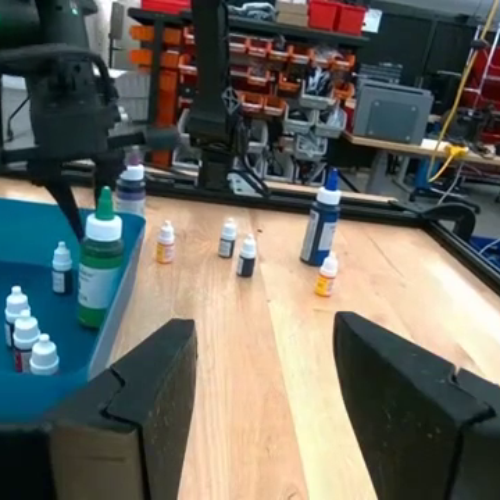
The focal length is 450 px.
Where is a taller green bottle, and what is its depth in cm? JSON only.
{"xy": [102, 254], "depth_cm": 34.8}
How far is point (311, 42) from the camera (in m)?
2.107
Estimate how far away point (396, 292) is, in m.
0.523
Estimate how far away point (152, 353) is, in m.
0.080
